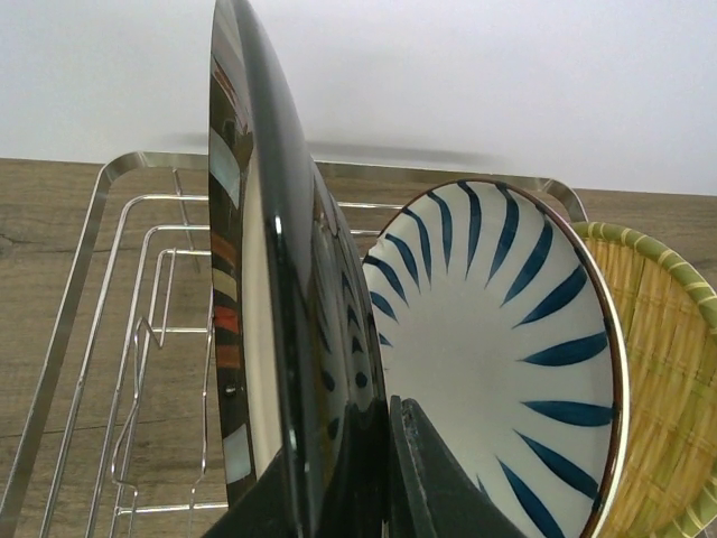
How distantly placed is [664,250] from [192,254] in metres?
0.317

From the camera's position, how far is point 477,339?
21.5cm

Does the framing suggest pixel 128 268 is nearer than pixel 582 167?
Yes

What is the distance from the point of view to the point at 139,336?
0.317m

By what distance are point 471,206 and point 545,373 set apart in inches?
3.54

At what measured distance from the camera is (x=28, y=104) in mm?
328

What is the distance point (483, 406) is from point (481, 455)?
0.074ft

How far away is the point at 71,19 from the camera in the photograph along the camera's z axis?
0.275 metres

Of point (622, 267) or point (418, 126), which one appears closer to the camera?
point (622, 267)

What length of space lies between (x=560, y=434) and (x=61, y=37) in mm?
368

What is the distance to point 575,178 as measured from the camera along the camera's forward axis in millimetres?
453

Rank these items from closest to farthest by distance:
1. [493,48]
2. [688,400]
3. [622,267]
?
1. [688,400]
2. [622,267]
3. [493,48]

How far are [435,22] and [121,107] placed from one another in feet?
0.797

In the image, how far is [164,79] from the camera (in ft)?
1.040

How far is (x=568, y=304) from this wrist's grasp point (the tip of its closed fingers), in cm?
11.2

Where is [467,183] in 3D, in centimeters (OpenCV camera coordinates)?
(5.8, -4.5, 22.8)

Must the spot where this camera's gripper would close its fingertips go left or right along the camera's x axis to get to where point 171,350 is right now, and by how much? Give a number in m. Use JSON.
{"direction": "left", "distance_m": 0.135}

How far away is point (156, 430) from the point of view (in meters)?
0.288

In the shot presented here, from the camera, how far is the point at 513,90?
0.349 metres

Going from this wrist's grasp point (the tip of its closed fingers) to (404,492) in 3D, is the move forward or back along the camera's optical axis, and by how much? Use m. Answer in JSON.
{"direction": "back", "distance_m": 0.036}

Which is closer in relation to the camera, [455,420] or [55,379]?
[455,420]

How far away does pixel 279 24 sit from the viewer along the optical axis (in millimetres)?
288

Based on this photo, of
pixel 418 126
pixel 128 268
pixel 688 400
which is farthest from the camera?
pixel 418 126

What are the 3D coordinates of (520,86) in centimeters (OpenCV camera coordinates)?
(13.1, -14.6, 34.8)

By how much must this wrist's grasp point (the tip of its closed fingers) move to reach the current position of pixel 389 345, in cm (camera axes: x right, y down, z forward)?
(1.9, 1.4, 18.2)

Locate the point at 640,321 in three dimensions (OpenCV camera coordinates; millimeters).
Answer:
(146, 27, 223)

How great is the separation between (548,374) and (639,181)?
15.29 inches
